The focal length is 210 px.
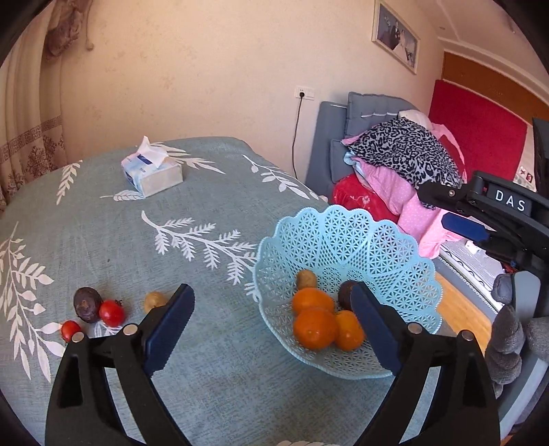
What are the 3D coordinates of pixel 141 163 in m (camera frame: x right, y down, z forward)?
(-0.257, -0.124, 0.345)

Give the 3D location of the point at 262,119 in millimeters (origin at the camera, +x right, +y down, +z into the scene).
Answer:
(-64, -703, 1258)

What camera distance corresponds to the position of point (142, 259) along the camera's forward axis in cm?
23.8

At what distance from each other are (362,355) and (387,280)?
0.118 m

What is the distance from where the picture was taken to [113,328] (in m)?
0.159

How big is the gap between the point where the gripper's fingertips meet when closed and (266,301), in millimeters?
62

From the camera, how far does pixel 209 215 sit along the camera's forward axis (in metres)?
0.329

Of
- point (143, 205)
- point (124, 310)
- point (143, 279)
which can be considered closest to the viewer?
point (124, 310)

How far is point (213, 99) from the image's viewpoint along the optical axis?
40.17 inches

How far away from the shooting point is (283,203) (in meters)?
0.372

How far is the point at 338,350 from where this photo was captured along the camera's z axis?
0.174 meters

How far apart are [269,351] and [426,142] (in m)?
1.601

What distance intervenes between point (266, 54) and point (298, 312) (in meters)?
1.386

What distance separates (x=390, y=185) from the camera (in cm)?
117.1

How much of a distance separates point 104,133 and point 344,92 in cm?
175.3

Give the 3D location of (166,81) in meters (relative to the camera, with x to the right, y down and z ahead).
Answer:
(-0.552, -0.762, 0.813)

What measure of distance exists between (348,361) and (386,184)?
1292 mm

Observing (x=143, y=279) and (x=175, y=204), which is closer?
(x=143, y=279)

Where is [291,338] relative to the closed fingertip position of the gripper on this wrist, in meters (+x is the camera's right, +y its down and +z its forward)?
(0.016, 0.060, 0.031)

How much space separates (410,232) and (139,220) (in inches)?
50.40

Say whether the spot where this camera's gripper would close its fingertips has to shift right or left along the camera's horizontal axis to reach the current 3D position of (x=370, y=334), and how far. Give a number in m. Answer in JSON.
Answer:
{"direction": "right", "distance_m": 0.045}

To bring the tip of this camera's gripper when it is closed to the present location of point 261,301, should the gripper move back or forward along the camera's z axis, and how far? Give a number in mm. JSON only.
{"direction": "forward", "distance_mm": 47}

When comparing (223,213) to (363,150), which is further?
(363,150)

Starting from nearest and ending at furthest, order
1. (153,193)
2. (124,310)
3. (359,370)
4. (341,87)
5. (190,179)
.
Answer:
1. (359,370)
2. (124,310)
3. (153,193)
4. (190,179)
5. (341,87)

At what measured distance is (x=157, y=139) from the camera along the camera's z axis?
97.9 cm

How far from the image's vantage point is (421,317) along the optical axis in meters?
0.175

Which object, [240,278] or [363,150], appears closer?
[240,278]
